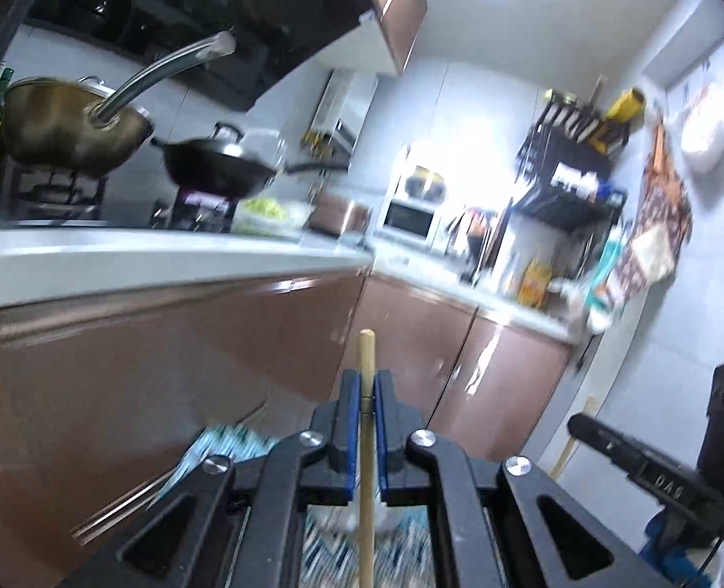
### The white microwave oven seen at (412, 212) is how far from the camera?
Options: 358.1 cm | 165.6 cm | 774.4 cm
165.6 cm

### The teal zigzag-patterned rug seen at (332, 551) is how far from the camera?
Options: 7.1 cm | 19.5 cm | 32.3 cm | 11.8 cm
32.3 cm

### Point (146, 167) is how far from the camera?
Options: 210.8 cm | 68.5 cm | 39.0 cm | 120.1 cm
68.5 cm

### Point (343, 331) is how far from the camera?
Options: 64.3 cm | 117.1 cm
117.1 cm

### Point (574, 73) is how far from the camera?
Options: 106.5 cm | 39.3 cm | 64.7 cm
106.5 cm

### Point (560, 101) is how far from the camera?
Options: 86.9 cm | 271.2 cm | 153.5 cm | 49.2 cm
86.9 cm

